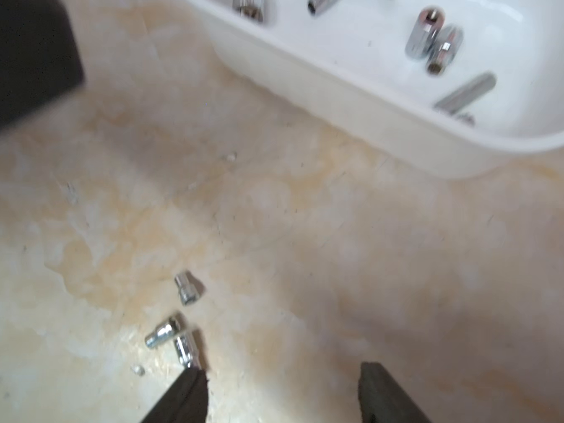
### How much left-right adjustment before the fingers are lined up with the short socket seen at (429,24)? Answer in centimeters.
Around 9.9 centimeters to the right.

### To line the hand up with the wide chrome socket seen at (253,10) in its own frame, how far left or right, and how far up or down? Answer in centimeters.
Aligning the claw with the wide chrome socket seen at (253,10) in gripper coordinates takes 2.1 centimeters to the left and 12.9 centimeters up.

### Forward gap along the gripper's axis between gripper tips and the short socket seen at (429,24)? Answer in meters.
Something like 0.163 meters.

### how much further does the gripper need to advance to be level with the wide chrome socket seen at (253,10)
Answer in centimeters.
The wide chrome socket seen at (253,10) is 19.1 centimeters ahead.

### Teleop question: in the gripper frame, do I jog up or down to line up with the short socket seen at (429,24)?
In the gripper's own frame, pointing straight at the short socket seen at (429,24) requires the gripper to move up.

